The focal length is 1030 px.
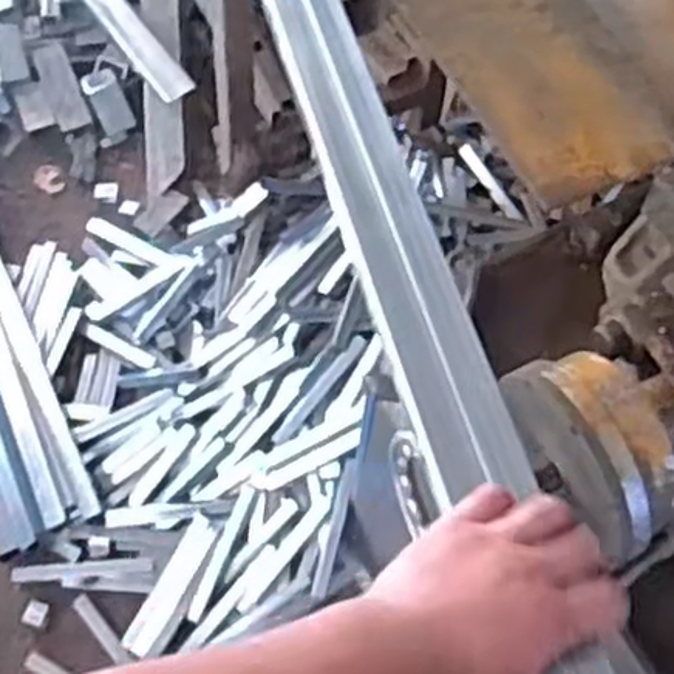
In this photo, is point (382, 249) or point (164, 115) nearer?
point (382, 249)

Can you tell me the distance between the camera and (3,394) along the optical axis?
152.6cm

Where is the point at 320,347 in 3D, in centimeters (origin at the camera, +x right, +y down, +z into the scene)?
(-2.3, 1.2, 149.9)

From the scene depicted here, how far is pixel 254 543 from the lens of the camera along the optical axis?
4.846 ft

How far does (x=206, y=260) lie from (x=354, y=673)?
47.97 inches

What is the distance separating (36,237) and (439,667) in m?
1.369

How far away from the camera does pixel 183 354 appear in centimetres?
161.0

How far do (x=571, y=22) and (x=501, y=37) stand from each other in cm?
7.4

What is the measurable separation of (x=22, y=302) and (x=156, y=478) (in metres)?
0.374

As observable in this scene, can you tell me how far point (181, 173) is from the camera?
5.740 ft

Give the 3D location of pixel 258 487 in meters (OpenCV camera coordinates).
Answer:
(-0.110, 0.211, 1.490)

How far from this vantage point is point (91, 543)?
1.487 m

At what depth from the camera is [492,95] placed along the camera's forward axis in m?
0.917

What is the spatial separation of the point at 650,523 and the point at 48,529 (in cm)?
92.7

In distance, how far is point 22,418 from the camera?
59.13 inches

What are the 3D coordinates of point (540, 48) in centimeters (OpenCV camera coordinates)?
(19.2, -27.3, 94.7)

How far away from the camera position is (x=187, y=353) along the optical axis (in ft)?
5.282

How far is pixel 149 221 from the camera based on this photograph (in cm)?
172.6

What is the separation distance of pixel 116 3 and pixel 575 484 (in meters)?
1.264
